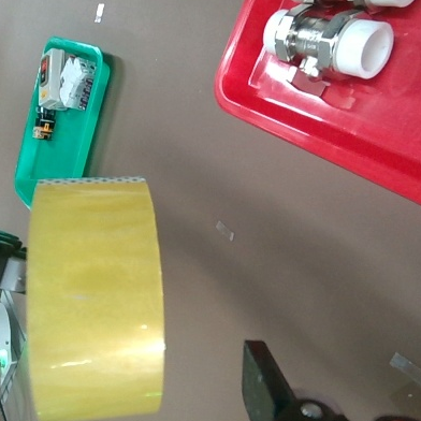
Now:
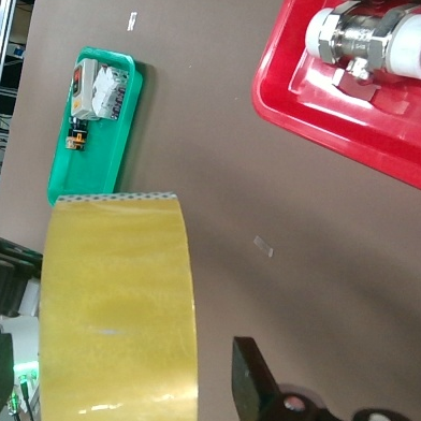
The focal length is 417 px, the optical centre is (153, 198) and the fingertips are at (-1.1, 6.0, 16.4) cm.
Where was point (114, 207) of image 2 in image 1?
[90, 189]
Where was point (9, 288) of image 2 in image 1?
out of view
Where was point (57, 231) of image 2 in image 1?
[40, 209]
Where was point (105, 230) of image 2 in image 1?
[83, 208]
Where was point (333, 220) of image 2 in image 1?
[288, 206]
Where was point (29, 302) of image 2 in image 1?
[10, 277]
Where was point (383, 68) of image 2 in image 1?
[331, 67]
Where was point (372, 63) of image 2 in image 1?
[321, 62]
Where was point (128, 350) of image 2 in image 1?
[105, 310]
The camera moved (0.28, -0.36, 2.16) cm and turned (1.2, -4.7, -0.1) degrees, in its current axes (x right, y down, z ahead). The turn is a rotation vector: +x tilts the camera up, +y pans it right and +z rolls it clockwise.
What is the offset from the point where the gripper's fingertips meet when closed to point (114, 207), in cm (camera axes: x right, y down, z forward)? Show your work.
Same point in image 1: (90, 189)
Lens distortion: small
Corrected for the turn = (90, 189) rotated by (-1.2, 4.7, 0.1) degrees = (125, 198)
Disparity in x = 125 − 114 = 11 px
Pixels from centre = 125 − 153 = -28 px
Depth = (focal length × move right − pixels from centre × move ahead) / disparity = (417 × 0.28 − (-28) × 2.16) / 11 = (116.76 − (-60.48)) / 11 = 177.24 / 11 = 16.1 cm
Right of the camera = (x − centre x) × depth / focal length = (114 − 153) × 16.1 / 417 = -1.5 cm
Down from the camera = (y − centre y) × depth / focal length = (207 − 198) × 16.1 / 417 = 0.3 cm
Offset = (right, down, depth) − fingertips = (-1.5, 0.3, 16.1) − (-1.1, 6.0, 16.4) = (-0.4, -5.7, -0.3) cm
Between the fingers? no
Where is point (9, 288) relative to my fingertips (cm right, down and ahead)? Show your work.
Same point in image 1: out of view, so can't triangulate
Depth ≈ 19.4 cm
Right of the camera = (x − centre x) × depth / focal length = (9 − 153) × 19.4 / 417 = -6.7 cm
Down from the camera = (y − centre y) × depth / focal length = (288 − 198) × 19.4 / 417 = 4.2 cm
Offset = (right, down, depth) − fingertips = (-6.7, 4.2, 19.4) − (-1.1, 6.0, 16.4) = (-5.6, -1.8, 3.0) cm
Between the fingers? no
